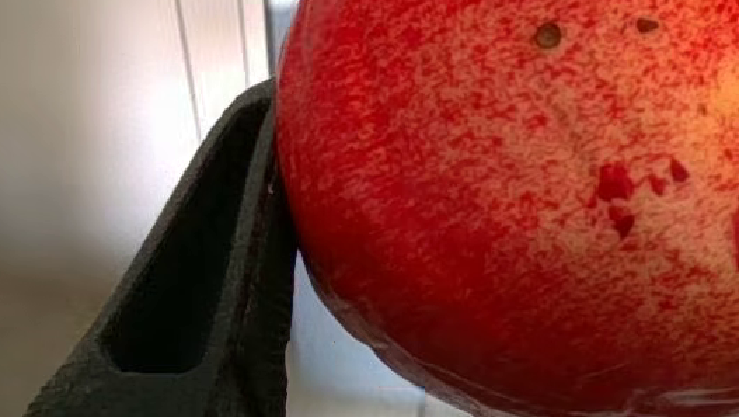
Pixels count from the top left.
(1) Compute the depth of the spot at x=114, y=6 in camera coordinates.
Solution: 78 centimetres
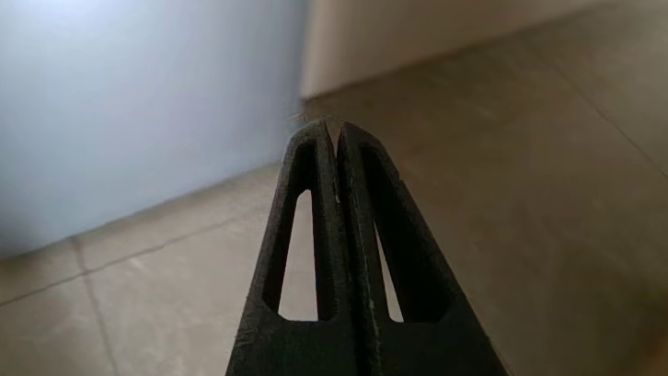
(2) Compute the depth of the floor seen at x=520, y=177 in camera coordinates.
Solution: 134 centimetres
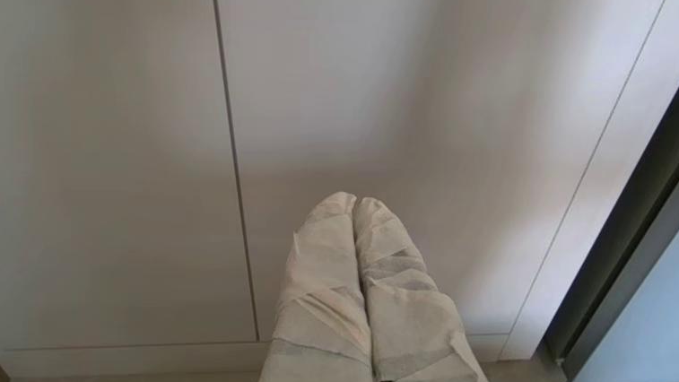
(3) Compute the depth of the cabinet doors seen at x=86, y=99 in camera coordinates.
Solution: 65 centimetres
